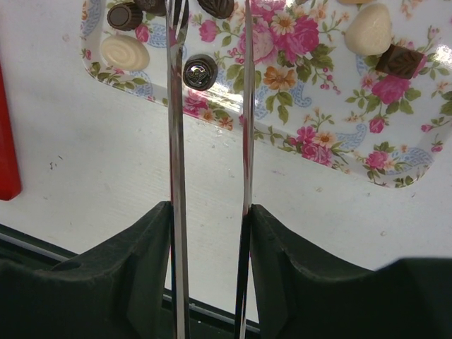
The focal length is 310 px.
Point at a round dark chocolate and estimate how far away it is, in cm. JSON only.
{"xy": [199, 66], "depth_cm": 23.4}
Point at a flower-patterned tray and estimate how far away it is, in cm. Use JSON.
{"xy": [366, 121], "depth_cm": 24.8}
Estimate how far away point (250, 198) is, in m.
0.298
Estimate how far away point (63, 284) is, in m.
0.043
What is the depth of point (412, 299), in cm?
3.1
